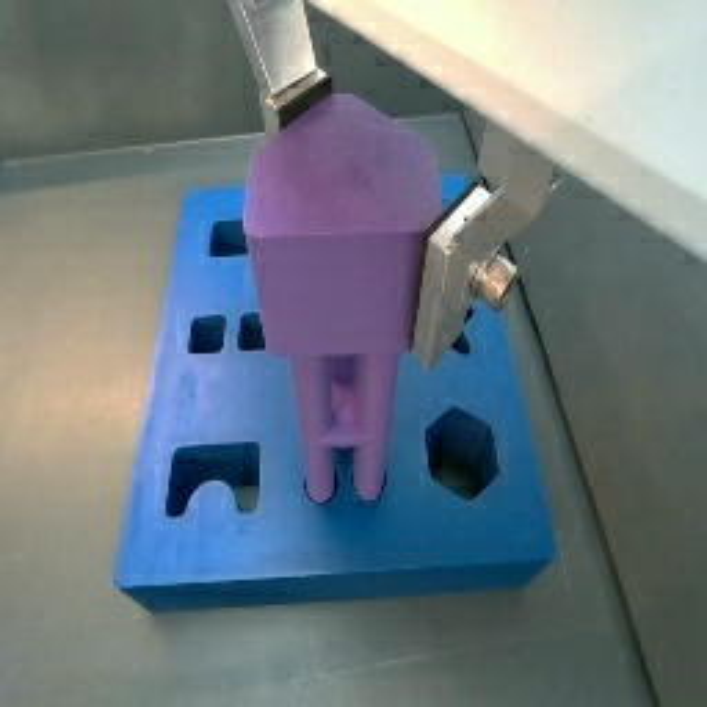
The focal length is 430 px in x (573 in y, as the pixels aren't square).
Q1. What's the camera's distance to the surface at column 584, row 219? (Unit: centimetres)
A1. approx. 32.3 centimeters

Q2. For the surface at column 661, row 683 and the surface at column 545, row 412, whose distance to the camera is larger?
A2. the surface at column 545, row 412

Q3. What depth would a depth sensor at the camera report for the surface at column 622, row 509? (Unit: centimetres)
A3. approx. 26.2 centimeters

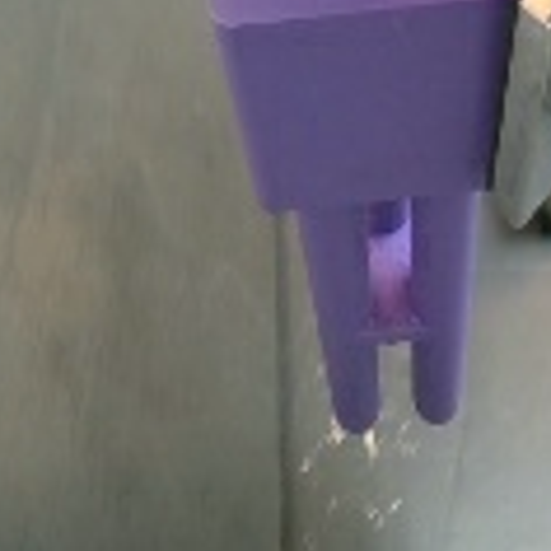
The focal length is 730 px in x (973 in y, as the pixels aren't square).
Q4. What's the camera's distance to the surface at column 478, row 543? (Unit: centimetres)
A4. approx. 30.1 centimeters

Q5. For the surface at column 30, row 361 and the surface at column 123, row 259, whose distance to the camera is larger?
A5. the surface at column 123, row 259

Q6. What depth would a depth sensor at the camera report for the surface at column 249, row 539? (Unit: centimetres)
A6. approx. 29.3 centimeters

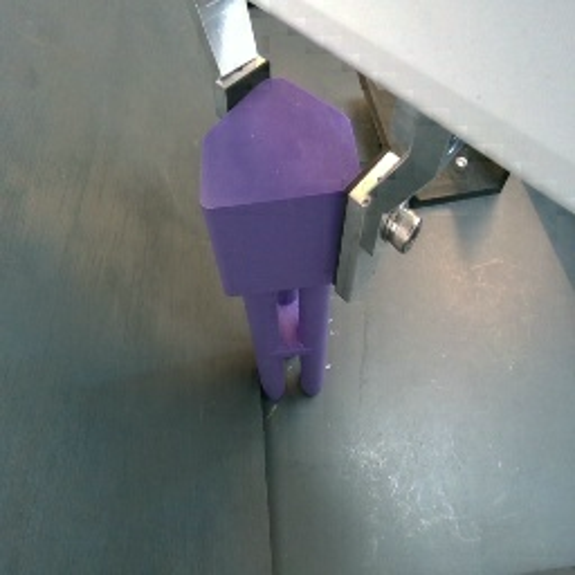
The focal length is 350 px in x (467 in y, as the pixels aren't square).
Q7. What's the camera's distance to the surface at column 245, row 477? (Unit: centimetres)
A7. approx. 19.8 centimeters

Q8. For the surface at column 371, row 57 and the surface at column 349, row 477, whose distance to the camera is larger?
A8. the surface at column 349, row 477

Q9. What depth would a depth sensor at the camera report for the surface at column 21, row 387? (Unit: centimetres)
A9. approx. 14.2 centimeters

